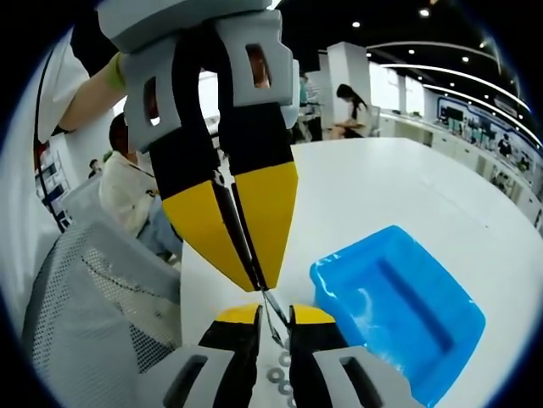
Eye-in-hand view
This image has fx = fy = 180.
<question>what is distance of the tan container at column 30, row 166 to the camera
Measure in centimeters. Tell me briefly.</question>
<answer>I don't see the tan container anywhere in the frame.</answer>
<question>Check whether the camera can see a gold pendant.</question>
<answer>No</answer>
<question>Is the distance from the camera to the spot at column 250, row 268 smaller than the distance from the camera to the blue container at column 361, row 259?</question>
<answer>Yes</answer>
